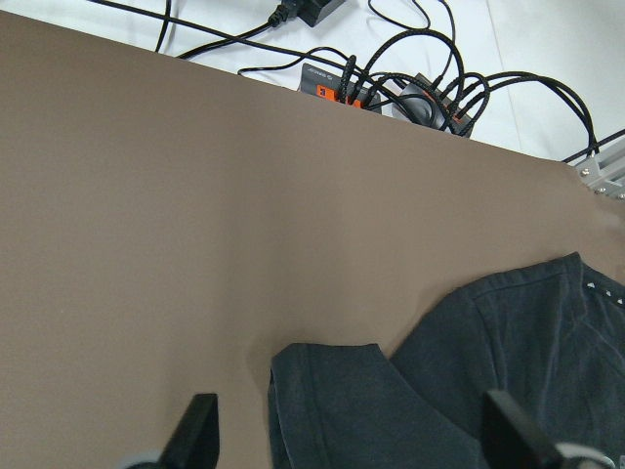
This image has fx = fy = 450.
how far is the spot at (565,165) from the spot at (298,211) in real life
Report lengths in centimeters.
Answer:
34.3 centimeters.
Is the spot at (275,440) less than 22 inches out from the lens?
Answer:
Yes.
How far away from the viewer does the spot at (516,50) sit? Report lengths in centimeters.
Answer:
73.4 centimeters.
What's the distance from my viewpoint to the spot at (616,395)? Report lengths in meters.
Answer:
0.411 meters.
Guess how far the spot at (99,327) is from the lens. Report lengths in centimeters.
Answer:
27.3 centimeters.
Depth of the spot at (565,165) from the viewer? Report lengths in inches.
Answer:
20.2 inches.
